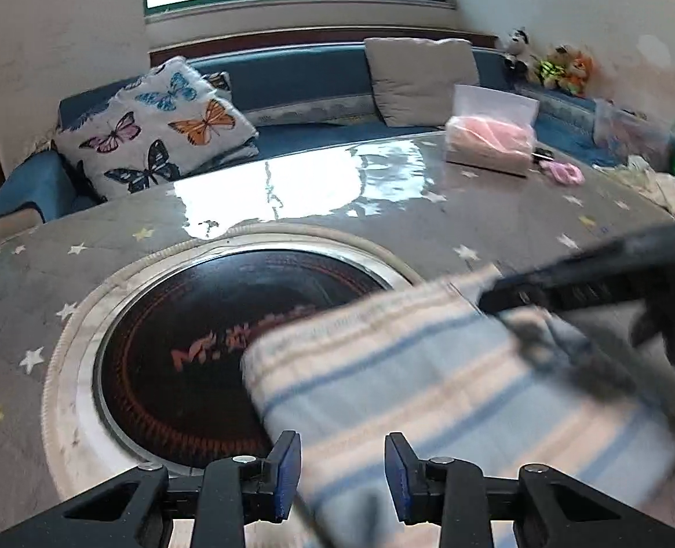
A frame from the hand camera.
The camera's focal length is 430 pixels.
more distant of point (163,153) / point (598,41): point (598,41)
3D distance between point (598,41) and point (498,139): 194 centimeters
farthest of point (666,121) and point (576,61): point (576,61)
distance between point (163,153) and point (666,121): 216 centimeters
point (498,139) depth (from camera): 54 centimeters
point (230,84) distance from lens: 167 centimeters
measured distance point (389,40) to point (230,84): 75 centimeters
